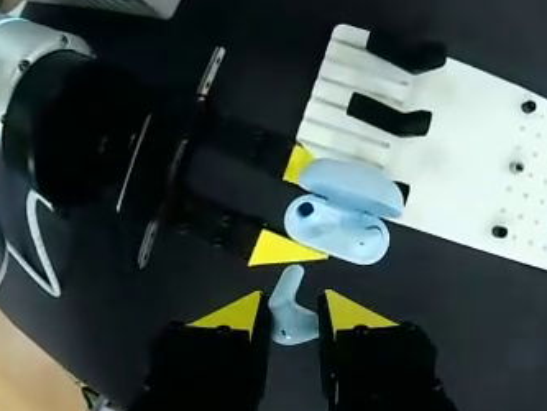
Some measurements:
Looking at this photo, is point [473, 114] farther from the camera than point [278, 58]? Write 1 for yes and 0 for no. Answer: 0
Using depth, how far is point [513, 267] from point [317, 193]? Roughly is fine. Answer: 9 in
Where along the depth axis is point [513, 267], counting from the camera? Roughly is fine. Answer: 10 in
